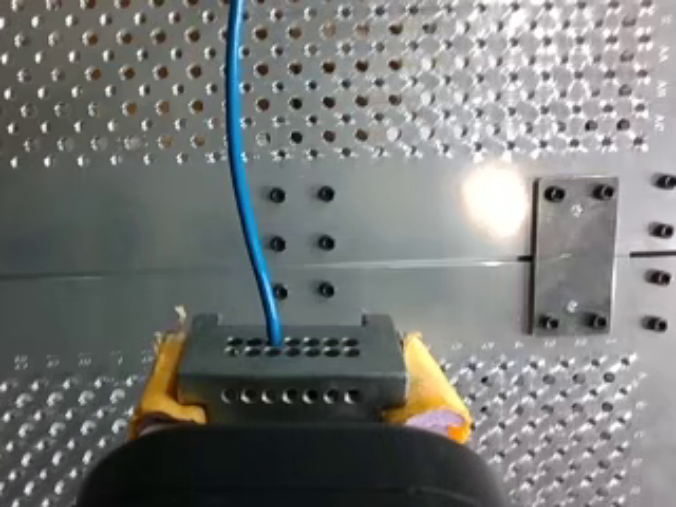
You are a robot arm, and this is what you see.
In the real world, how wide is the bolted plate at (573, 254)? 5.0 cm.
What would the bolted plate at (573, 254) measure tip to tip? 9.9 cm.
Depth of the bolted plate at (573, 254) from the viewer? 39.9 cm.
